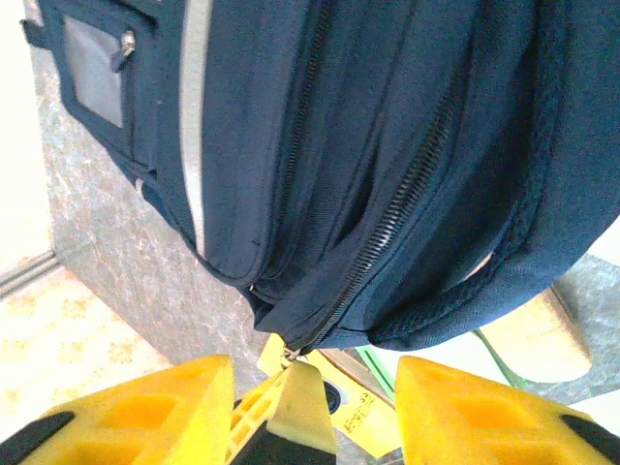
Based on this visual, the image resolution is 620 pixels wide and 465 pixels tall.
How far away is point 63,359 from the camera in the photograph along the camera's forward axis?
74.4 cm

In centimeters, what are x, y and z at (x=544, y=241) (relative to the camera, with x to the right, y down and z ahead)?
(6.7, 0.4, 10.9)

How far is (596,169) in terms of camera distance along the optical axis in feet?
0.33

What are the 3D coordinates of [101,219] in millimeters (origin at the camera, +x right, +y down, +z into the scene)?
(-340, -16, 601)

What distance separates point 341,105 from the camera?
151 millimetres

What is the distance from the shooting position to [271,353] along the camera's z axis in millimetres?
522

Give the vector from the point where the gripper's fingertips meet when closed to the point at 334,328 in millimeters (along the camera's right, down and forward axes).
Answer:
(9, 8, 73)

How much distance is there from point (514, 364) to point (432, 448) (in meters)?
0.28

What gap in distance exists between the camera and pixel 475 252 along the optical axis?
5.60 inches

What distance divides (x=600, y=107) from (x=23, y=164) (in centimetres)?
76.5

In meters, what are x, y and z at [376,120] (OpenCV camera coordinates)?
(0.023, -0.040, 0.139)

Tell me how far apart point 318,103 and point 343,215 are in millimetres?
48

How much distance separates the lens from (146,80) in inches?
11.52

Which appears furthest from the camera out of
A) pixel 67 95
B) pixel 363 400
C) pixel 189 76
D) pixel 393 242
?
pixel 363 400

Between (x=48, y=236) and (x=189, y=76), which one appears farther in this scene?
(x=48, y=236)

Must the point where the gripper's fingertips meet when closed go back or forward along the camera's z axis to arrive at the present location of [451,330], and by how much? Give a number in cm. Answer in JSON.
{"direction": "forward", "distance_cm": 4.7}

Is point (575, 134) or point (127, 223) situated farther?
point (127, 223)

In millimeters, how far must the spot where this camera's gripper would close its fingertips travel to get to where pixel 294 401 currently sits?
78

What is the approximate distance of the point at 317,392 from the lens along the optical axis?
0.17 m

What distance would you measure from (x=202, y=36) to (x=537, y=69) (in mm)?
131

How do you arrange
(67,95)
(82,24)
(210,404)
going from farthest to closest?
1. (67,95)
2. (82,24)
3. (210,404)

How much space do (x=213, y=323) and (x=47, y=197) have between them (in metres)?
0.38

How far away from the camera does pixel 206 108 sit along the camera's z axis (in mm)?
180

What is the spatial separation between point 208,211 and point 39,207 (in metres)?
0.68

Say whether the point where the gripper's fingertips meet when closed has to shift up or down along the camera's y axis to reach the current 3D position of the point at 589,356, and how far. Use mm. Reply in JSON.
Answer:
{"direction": "down", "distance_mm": 57}

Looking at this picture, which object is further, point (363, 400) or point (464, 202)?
point (363, 400)

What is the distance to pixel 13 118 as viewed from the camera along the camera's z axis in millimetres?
553
